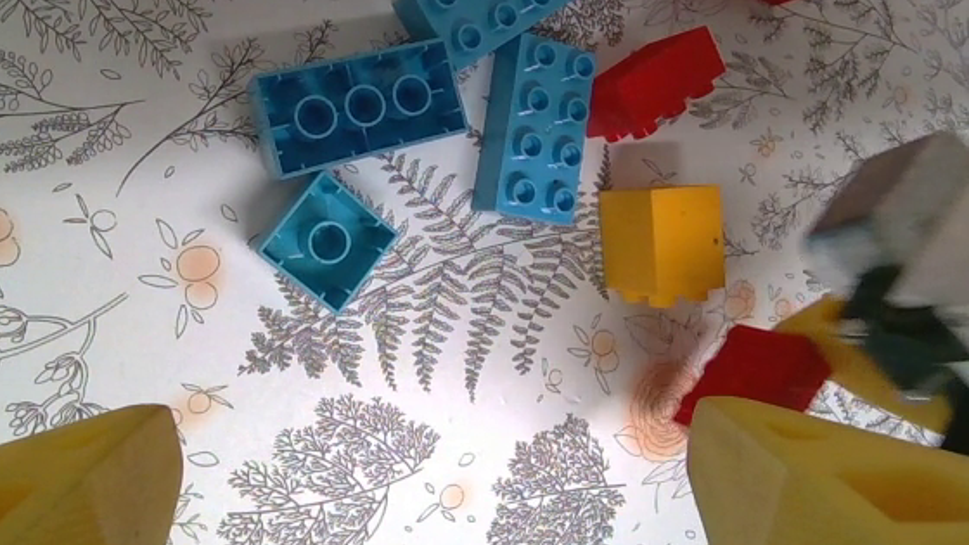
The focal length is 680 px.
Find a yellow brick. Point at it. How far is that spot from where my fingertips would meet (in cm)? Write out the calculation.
Where the fingertips would meet: at (434, 431), depth ~ 9.4 cm
Yellow brick: at (661, 241), depth ~ 23.8 cm
Ahead = object depth - fingertip depth = 23.8 - 9.4 = 14.4 cm
Right of the fingertips ~ 8.3 cm
Down from the fingertips ~ -1.4 cm
Straight-line distance = sqrt(ahead**2 + right**2 + down**2) = sqrt(14.4**2 + 8.3**2 + (-1.4)**2) = 16.7 cm
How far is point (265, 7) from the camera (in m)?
0.22
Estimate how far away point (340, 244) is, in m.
0.21
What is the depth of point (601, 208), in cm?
26.4
